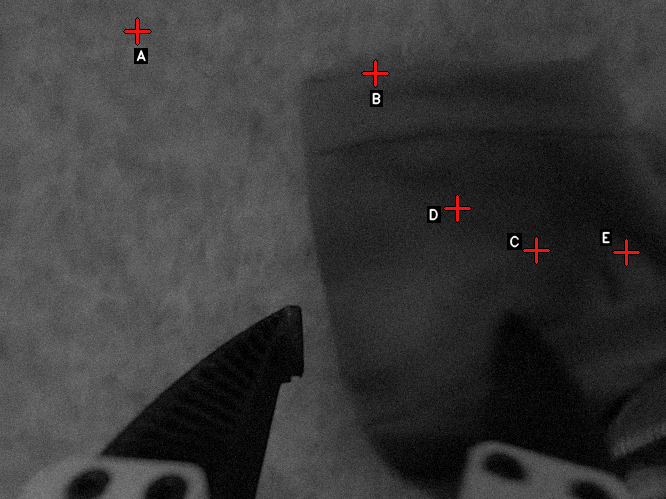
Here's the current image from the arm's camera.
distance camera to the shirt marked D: 13 cm
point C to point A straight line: 13 cm
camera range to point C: 13 cm
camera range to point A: 13 cm
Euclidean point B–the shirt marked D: 4 cm
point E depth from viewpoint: 13 cm
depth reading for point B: 13 cm
